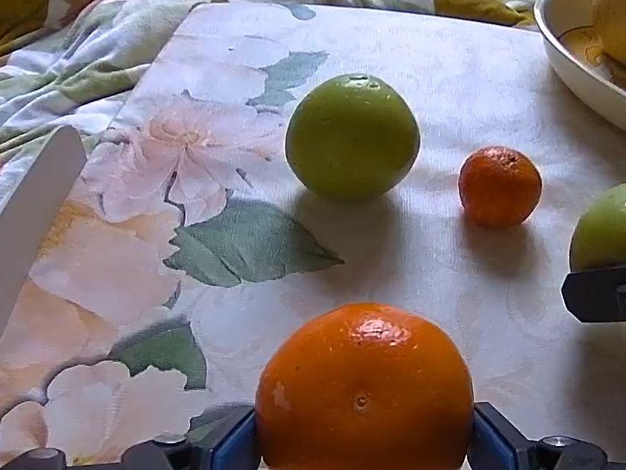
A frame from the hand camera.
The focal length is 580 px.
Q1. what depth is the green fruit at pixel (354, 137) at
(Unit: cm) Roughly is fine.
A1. 22 centimetres

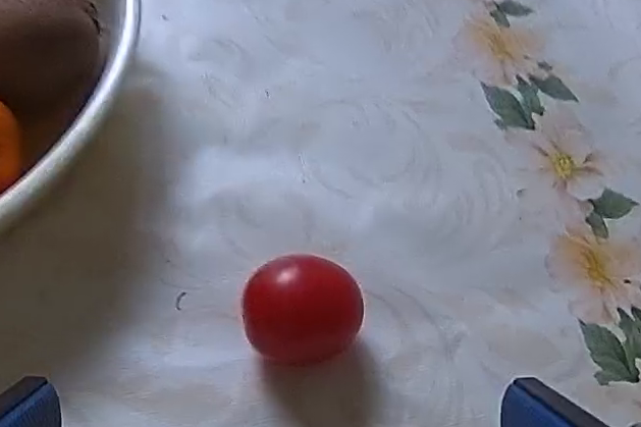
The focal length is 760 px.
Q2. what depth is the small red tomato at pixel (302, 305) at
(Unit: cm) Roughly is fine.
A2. 20 centimetres

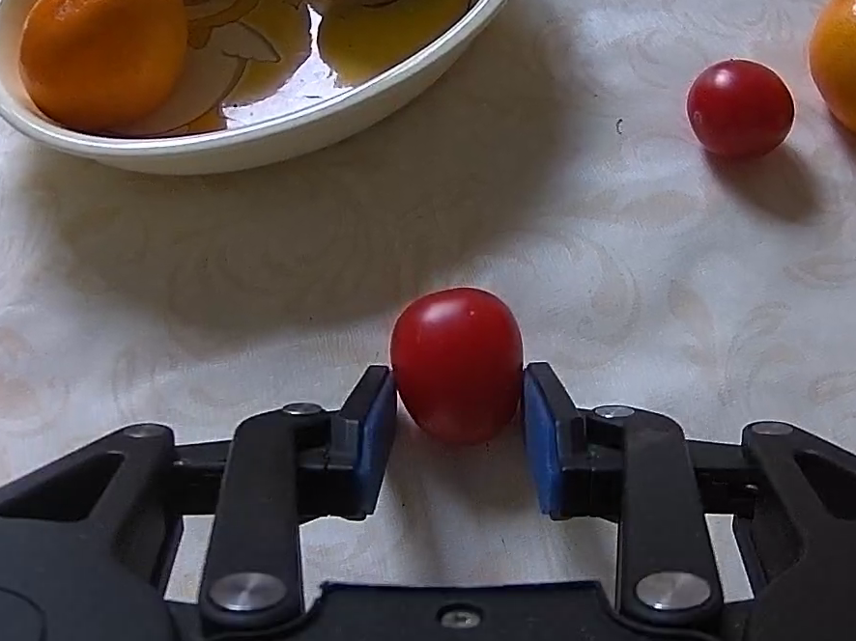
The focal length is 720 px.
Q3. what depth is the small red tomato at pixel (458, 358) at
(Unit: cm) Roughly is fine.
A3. 14 centimetres

